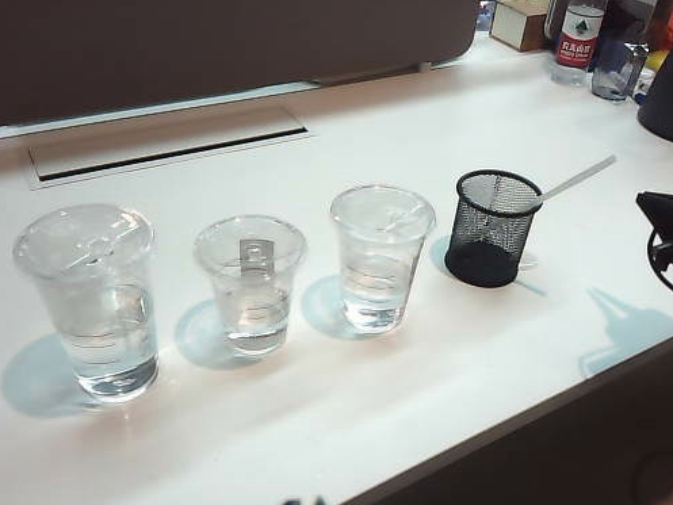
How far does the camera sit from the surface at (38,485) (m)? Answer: 0.464
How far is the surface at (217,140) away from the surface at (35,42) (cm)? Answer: 25.5
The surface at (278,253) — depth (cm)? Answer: 53.2
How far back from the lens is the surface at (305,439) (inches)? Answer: 19.9
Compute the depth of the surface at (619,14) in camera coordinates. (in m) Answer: 1.244
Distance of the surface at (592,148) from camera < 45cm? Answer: No.
